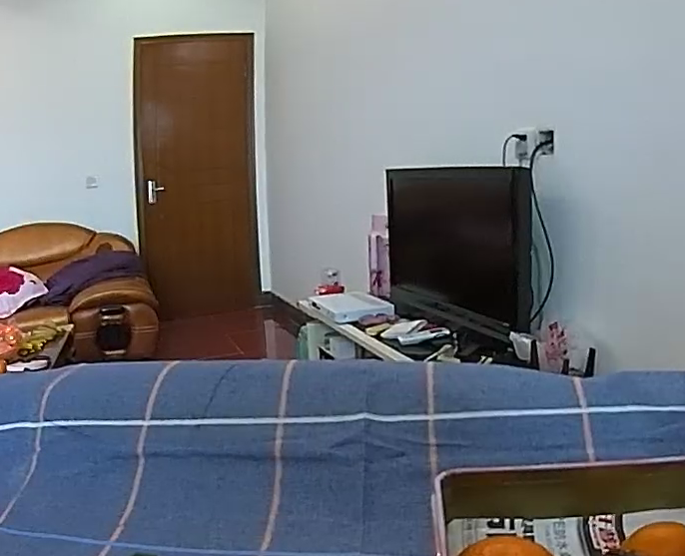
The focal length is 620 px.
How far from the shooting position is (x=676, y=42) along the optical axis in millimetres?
1177

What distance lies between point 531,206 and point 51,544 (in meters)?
1.47

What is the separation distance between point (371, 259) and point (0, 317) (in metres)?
2.04

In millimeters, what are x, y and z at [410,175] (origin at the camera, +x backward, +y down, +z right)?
(-2048, -351, 224)

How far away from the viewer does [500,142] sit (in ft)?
6.04

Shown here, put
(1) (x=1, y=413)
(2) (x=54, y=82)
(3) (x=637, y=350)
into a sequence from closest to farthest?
(1) (x=1, y=413) → (3) (x=637, y=350) → (2) (x=54, y=82)

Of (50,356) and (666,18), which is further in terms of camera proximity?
(50,356)

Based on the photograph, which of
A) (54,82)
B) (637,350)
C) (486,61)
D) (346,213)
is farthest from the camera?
(54,82)

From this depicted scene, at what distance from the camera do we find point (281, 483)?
333 mm

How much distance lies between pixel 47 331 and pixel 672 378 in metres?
2.37

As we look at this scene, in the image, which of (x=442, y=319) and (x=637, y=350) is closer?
(x=637, y=350)

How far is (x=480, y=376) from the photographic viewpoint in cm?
36.3

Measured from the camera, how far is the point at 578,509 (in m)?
0.28

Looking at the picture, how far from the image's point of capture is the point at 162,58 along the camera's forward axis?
4118 mm

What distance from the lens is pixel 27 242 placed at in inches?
140.84

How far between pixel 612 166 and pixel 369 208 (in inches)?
57.46

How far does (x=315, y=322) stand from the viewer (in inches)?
96.93

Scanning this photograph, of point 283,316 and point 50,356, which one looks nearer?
point 50,356

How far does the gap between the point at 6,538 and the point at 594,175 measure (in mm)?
1503

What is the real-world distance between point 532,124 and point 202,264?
10.248 feet

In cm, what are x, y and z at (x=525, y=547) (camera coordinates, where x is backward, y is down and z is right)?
(-22.2, 10.8, 7.3)

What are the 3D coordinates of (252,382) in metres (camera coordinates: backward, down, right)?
(-0.383, 0.065, -0.058)

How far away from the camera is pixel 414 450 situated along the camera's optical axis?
0.33 m
